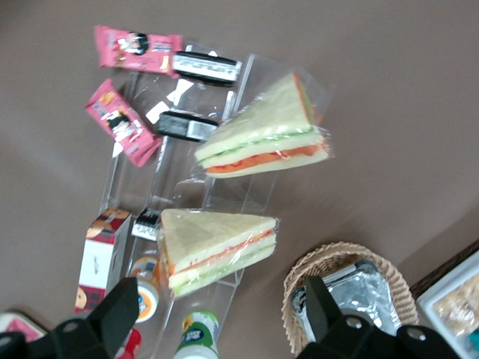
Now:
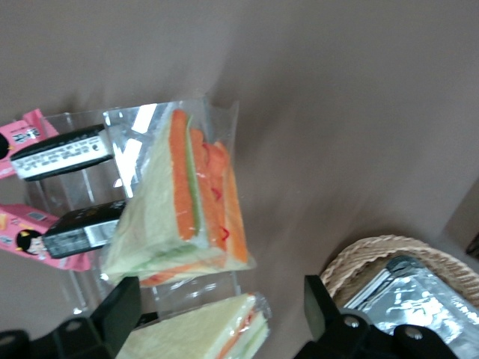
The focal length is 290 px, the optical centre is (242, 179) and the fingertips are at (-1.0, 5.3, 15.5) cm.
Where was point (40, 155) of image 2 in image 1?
[194, 60]
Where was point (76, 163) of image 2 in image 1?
[212, 76]
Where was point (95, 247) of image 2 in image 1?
[187, 138]
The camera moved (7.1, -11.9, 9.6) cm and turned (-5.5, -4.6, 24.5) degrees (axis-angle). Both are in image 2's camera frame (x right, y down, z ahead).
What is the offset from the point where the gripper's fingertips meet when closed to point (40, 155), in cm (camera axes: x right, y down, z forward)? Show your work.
Match in image 1: (194, 60)
Lens distortion: small
Corrected for the turn = (194, 60) rotated by (5.5, 4.6, -24.5) degrees = (164, 56)
Parallax in x = 164 - 40 = 124 px
Pixels from centre = 164 - 242 = -78 px
Depth = (focal length * move right - pixels from centre * move ahead) / parallax = (290 * 7.1 - (-78) * 9.6) / 124 = (2059 - (-748.8)) / 124 = 2807.8 / 124 = 22.6 cm
Right of the camera ≈ -16.0 cm
Down from the camera ≈ -1.9 cm
From the fingertips = (right, down, depth) - fingertips = (-16.0, -1.9, 22.6) - (-1.0, 5.3, 15.5) = (-15.0, -7.2, 7.1) cm
Between the fingers? no
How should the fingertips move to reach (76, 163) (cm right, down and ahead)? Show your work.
Match in image 1: (212, 76)
Lens distortion: small
Corrected for the turn = (212, 76) rotated by (5.5, 4.6, -24.5) degrees = (187, 63)
Parallax in x = 187 - 76 = 111 px
Pixels from centre = 187 - 242 = -55 px
Depth = (focal length * move right - pixels from centre * move ahead) / parallax = (290 * 7.1 - (-55) * 9.6) / 111 = (2059 - (-528)) / 111 = 2587 / 111 = 23.3 cm
Right of the camera ≈ -13.5 cm
Down from the camera ≈ -1.3 cm
From the fingertips = (right, down, depth) - fingertips = (-13.5, -1.3, 23.3) - (-1.0, 5.3, 15.5) = (-12.5, -6.6, 7.8) cm
Between the fingers? no
